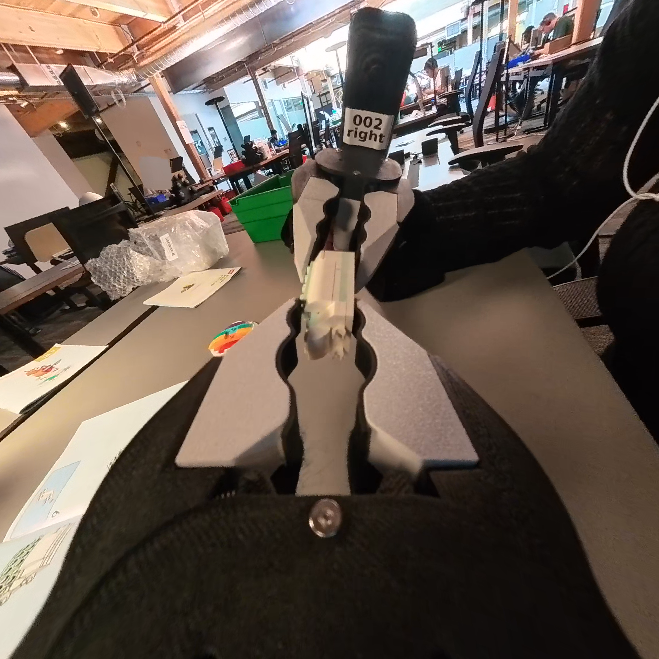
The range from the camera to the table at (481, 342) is 23 cm.
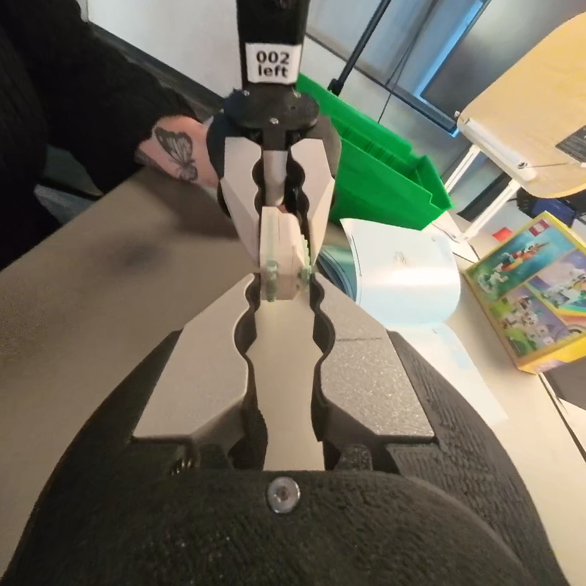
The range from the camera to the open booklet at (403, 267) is 31 cm.
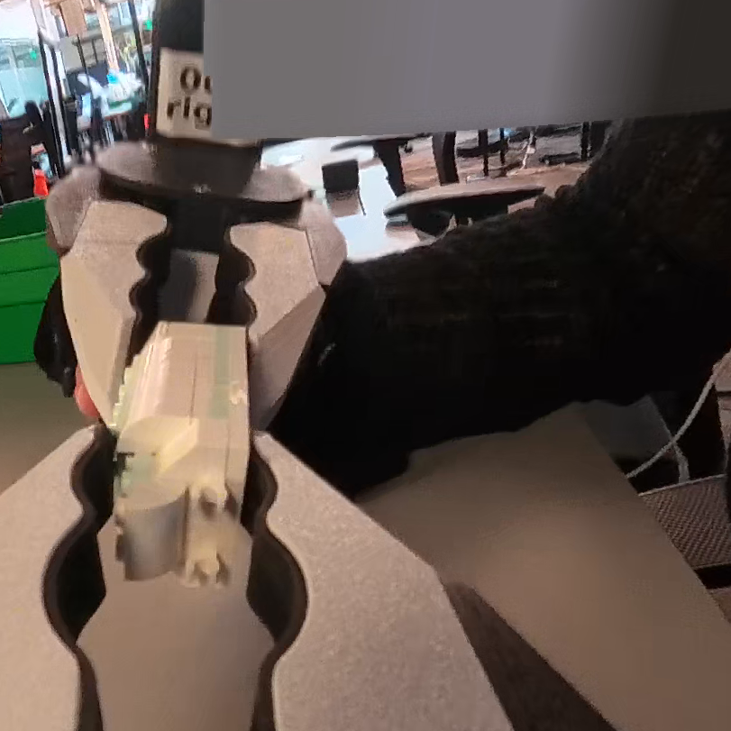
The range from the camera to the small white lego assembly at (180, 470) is 12 cm.
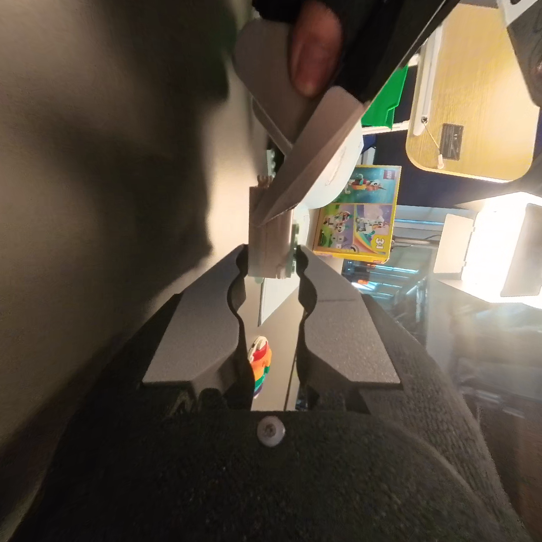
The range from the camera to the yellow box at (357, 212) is 46 cm.
